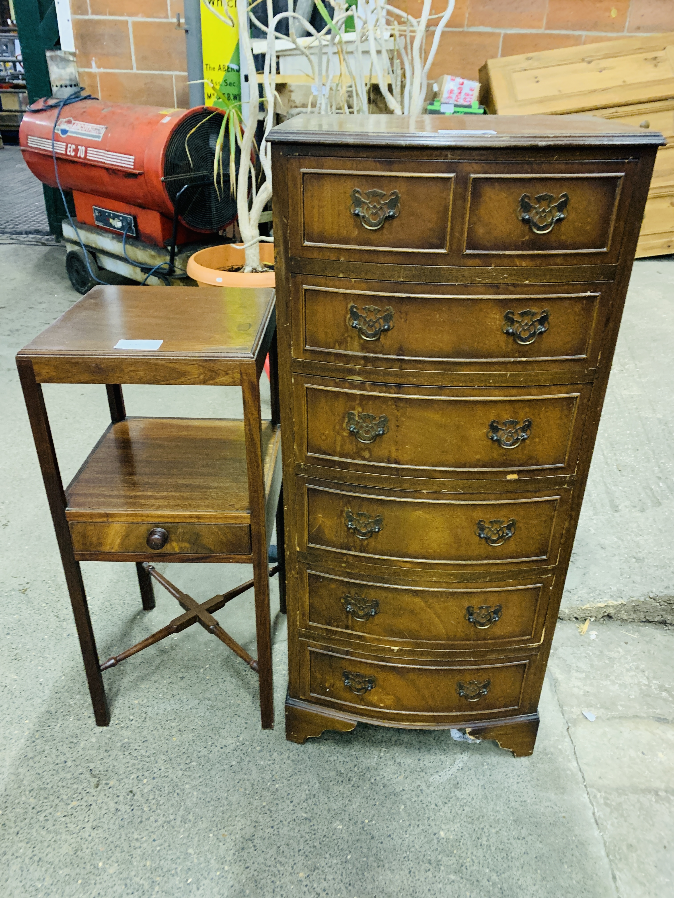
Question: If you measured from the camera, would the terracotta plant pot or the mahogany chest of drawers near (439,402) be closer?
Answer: The mahogany chest of drawers.

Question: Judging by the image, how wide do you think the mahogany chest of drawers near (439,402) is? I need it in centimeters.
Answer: 53 cm.

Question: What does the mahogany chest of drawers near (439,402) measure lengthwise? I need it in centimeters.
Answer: 102 cm.

